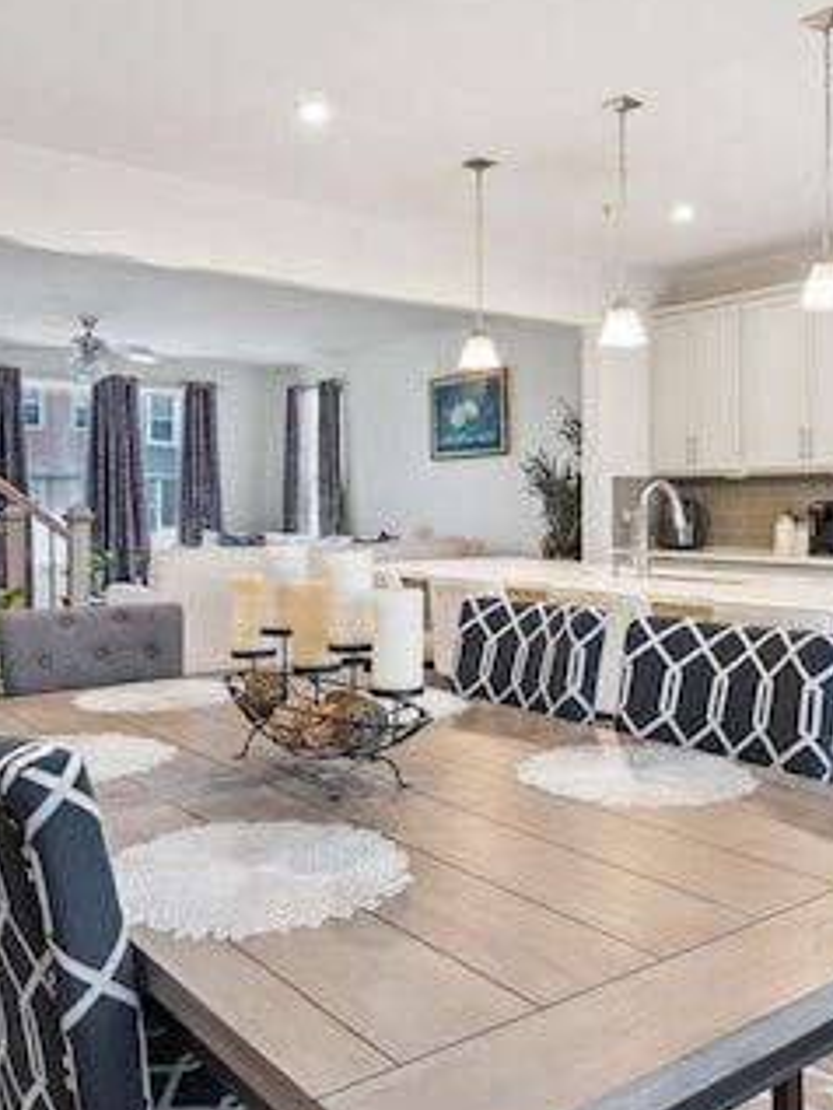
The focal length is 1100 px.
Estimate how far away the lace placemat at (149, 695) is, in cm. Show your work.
Opposite edges: (72, 705), (227, 691)
Real size ≈ 35.4 cm
Apparent size = sqrt((227 - 72)^2 + (705 - 691)^2) = 156 px
Distance from the camera = focal length * real size / apparent size = 1100 * 35.4 / 156 = 249.6 cm
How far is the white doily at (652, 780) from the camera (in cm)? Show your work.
Opposite edges: (517, 777), (755, 777)
Real size ≈ 38.8 cm
Apparent size = 755 - 517 = 238 px
Distance from the camera = focal length * real size / apparent size = 1100 * 38.8 / 238 = 179.3 cm
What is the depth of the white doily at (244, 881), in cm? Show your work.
Opposite edges: (116, 890), (408, 870)
Real size ≈ 34.7 cm
Apparent size = sqrt((408 - 116)^2 + (890 - 870)^2) = 293 px
Distance from the camera = focal length * real size / apparent size = 1100 * 34.7 / 293 = 130.3 cm
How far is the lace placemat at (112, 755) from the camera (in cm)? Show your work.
Opposite edges: (65, 746), (175, 746)
Real size ≈ 19.1 cm
Apparent size = 175 - 65 = 110 px
Distance from the camera = focal length * real size / apparent size = 1100 * 19.1 / 110 = 191.0 cm
